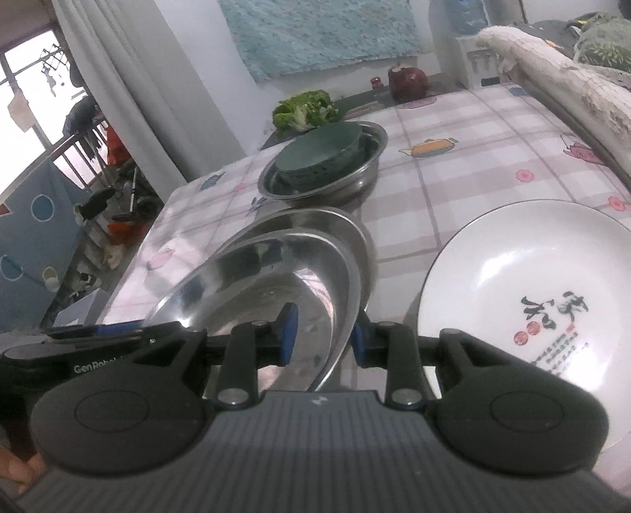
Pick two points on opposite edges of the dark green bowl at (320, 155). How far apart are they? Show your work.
Actual span ≈ 10.1 cm
Opposite edges: (279, 173), (361, 140)
Span in the image = √((361 − 279)² + (173 − 140)²) = 88 px
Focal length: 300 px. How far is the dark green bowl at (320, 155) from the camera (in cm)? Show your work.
Depth = focal length × actual span ÷ span in the image = 300 × 10.1 ÷ 88 = 34.4 cm
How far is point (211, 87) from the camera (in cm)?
157.2
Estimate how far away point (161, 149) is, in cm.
148.7
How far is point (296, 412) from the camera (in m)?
0.052
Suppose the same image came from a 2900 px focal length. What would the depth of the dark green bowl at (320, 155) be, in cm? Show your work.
Depth = focal length × actual span ÷ span in the image = 2900 × 10.1 ÷ 88 = 332.8 cm
